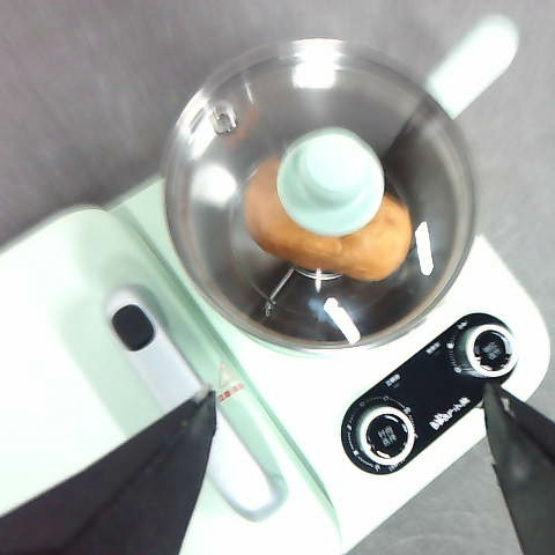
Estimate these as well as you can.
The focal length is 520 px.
end effector tip to the orange-brown potato at (x=365, y=242) distance - 15.4 centimetres
